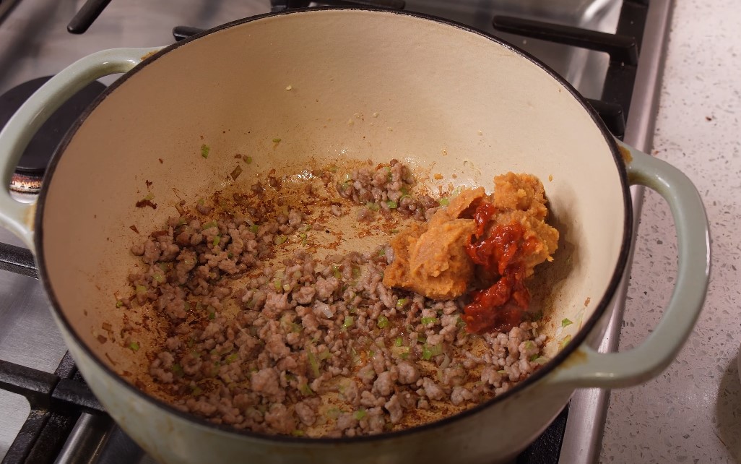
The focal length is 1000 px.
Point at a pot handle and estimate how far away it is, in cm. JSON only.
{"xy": [680, 296], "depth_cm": 39.0}
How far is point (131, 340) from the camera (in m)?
0.481
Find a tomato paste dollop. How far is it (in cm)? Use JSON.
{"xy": [501, 265], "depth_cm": 48.3}
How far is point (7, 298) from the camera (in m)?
0.517
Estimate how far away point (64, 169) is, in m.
0.451
